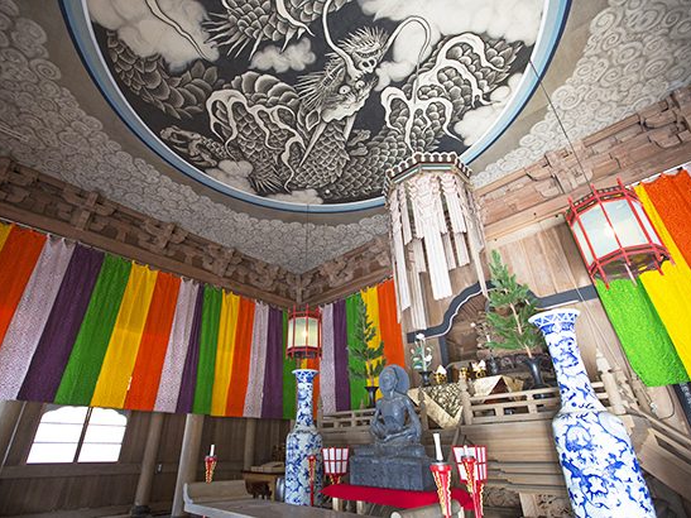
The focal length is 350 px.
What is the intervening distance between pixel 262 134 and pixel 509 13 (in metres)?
2.92

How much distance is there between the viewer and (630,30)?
345 cm

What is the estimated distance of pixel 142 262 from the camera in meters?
5.60

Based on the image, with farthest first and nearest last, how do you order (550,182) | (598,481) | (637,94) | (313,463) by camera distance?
1. (550,182)
2. (637,94)
3. (313,463)
4. (598,481)

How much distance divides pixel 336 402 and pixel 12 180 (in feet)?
18.7

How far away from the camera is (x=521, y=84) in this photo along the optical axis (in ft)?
12.8

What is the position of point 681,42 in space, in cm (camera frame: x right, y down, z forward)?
(333, -215, 355)

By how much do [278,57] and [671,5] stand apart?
3674 millimetres

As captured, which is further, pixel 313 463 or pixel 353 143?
pixel 353 143

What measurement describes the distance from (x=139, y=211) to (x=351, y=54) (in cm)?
423

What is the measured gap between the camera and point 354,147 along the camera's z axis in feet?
15.3

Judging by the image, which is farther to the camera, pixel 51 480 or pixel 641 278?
pixel 51 480

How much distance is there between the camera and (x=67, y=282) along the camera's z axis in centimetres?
469

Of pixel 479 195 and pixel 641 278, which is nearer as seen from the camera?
pixel 641 278

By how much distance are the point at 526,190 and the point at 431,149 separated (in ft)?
5.12

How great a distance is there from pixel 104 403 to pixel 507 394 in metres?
4.76

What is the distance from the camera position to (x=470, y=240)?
3286 millimetres

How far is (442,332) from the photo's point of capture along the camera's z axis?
530 cm

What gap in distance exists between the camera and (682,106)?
4.00 metres

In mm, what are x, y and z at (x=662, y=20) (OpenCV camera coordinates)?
(2987, -2245, 3369)

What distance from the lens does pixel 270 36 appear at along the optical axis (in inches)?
135

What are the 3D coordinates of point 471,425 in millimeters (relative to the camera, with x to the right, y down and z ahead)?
(1109, 1462, 3107)

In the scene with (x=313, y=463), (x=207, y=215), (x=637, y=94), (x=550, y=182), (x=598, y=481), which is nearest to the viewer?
(x=598, y=481)
